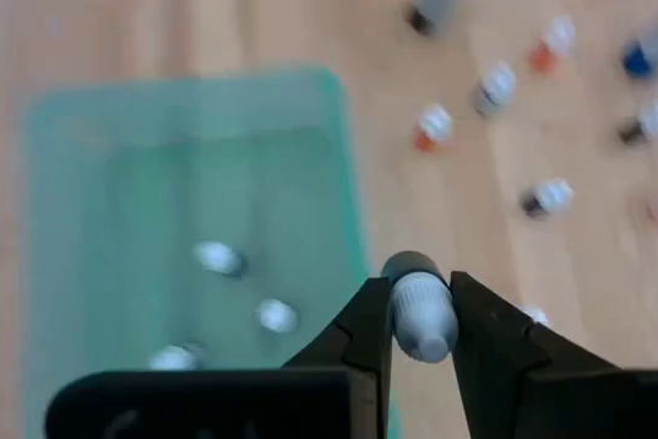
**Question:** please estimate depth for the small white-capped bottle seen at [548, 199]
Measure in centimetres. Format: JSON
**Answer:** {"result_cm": 29.5}

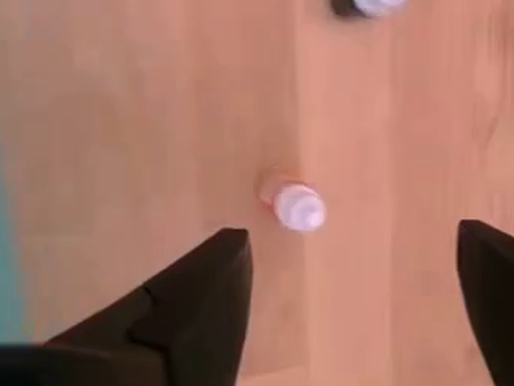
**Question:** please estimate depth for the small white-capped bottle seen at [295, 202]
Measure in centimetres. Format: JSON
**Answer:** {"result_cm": 21.1}

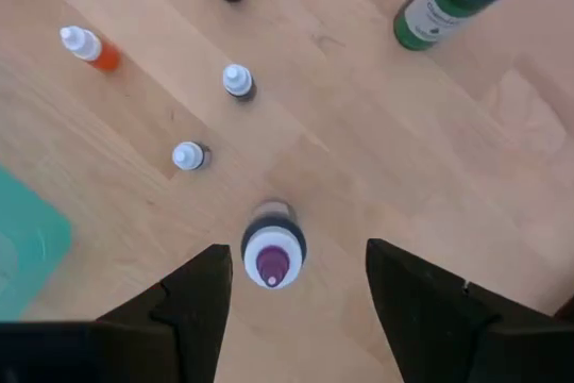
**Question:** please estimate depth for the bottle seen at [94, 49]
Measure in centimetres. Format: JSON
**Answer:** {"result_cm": 21.7}

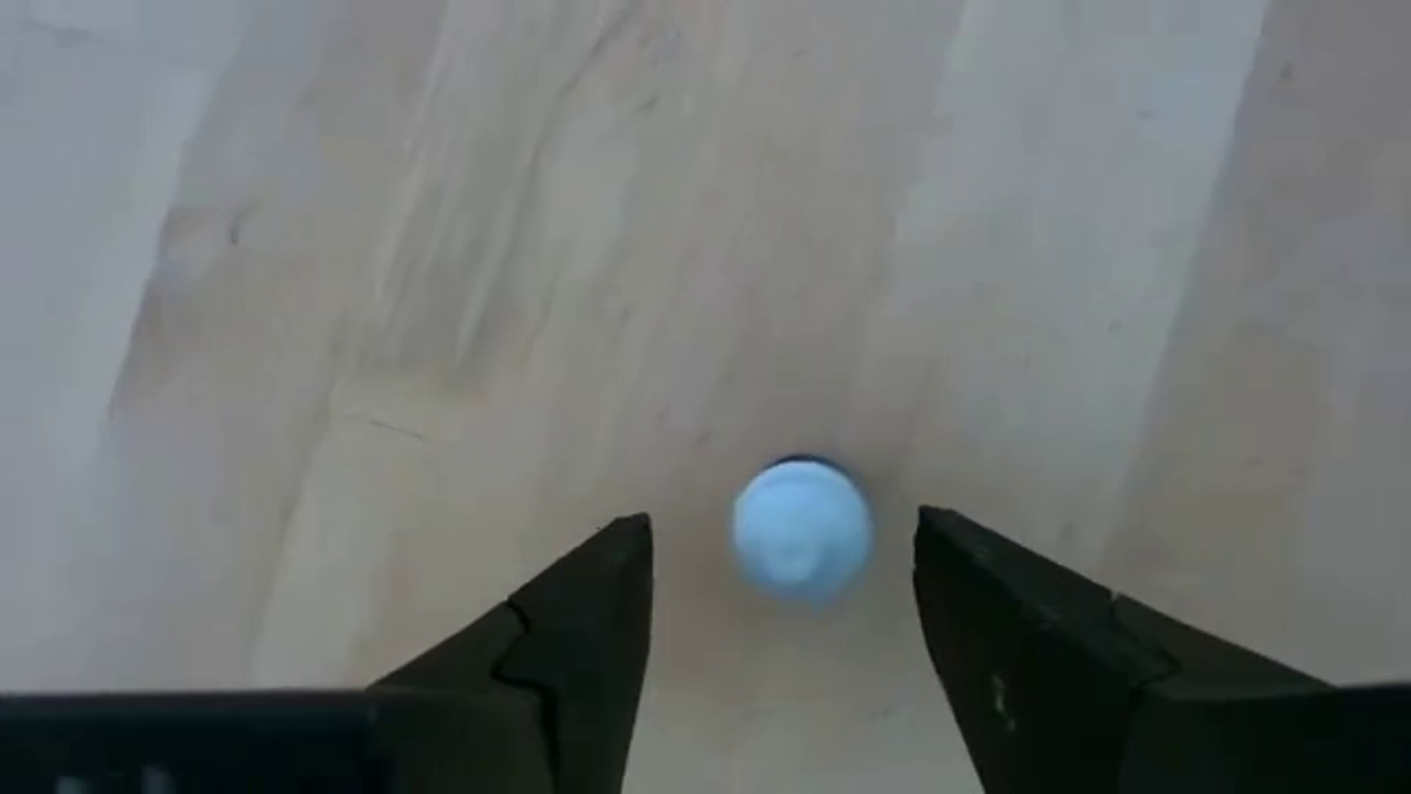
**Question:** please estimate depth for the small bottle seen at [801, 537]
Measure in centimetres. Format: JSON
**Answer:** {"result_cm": 10.3}

